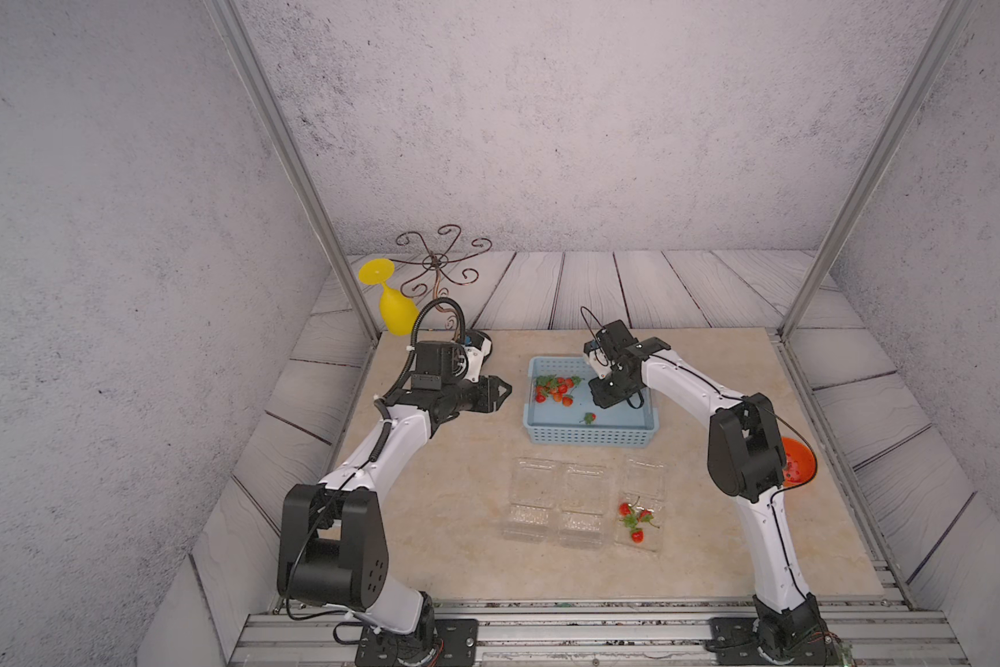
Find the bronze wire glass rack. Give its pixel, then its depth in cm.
(437, 263), 93.9 cm
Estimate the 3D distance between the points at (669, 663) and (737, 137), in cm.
98.8
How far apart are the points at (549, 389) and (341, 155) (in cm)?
67.8
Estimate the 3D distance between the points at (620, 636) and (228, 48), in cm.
120.6
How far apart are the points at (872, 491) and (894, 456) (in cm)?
10.1
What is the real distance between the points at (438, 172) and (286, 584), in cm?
80.1
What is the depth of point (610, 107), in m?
0.841
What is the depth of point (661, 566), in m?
0.833
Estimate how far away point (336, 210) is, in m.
0.988
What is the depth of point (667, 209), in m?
0.995
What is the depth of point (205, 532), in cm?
67.5
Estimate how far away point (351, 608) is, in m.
0.454
